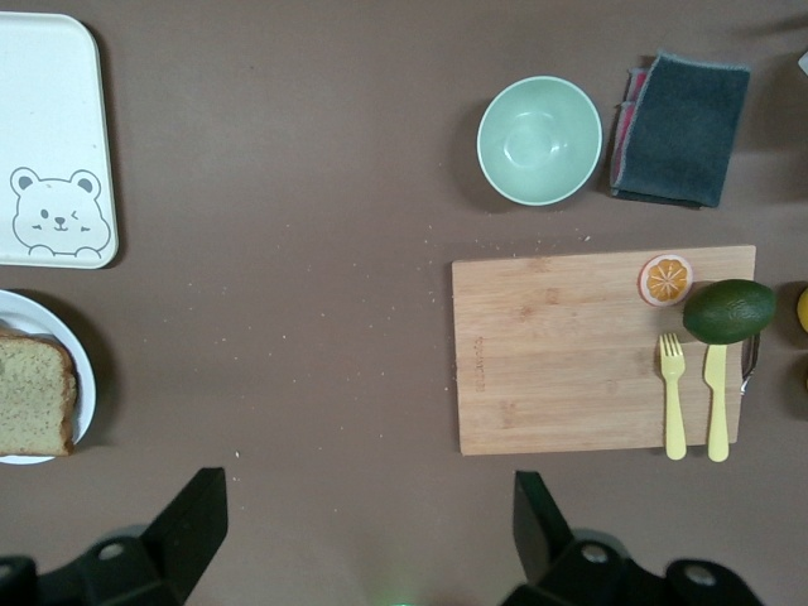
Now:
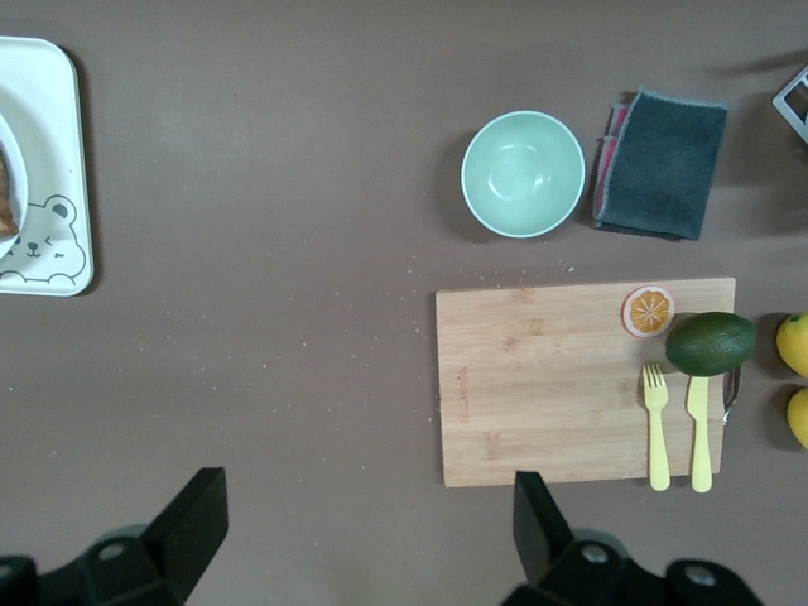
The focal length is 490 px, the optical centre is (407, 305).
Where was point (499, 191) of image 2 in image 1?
[515, 159]
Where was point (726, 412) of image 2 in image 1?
[744, 381]
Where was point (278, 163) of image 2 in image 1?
[295, 135]
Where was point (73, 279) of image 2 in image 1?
[99, 252]
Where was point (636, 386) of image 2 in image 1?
[653, 356]
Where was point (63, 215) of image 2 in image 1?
[88, 189]
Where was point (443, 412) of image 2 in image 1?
[460, 381]
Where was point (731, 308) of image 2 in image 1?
[751, 276]
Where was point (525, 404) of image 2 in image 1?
[541, 373]
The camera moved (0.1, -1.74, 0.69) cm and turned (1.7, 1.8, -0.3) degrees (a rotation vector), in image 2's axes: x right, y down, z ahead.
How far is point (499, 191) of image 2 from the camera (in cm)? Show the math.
Same point in image 1: (515, 159)
Lens distortion: small
Without the rotation = (515, 159) rotated by (-1.7, -1.8, 0.3) degrees = (499, 176)
Shift in y = 176 - 191 = -15 px
Pixels from centre = 176 - 305 = -129 px
Depth = (focal length · move down - pixels from centre · move ahead) / shift = (490 · (-1.74) - (-129) · 0.69) / (-15) = (-852.6 - (-89.01)) / (-15) = -763.59 / (-15) = 50.9 cm
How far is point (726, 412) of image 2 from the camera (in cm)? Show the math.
Same point in image 1: (744, 381)
Lens distortion: small
Without the rotation = (744, 381) rotated by (-1.7, -1.8, 0.3) degrees = (723, 396)
Shift in y = 396 - 412 = -16 px
Pixels from centre = 396 - 305 = 91 px
Depth = (focal length · move down - pixels from centre · move ahead) / shift = (490 · (-1.74) - 91 · 0.69) / (-16) = (-852.6 - 62.79) / (-16) = -915.39 / (-16) = 57.2 cm
